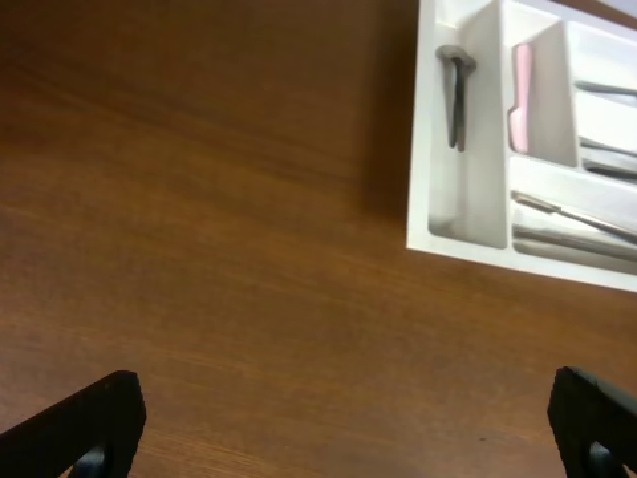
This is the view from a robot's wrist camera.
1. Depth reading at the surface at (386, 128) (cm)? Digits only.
42.2
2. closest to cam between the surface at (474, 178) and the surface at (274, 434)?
surface at (274, 434)
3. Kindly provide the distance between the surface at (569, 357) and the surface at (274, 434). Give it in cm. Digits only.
27.3
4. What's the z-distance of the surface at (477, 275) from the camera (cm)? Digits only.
38.8
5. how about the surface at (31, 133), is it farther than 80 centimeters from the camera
no
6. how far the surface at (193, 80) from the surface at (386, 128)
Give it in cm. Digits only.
18.5
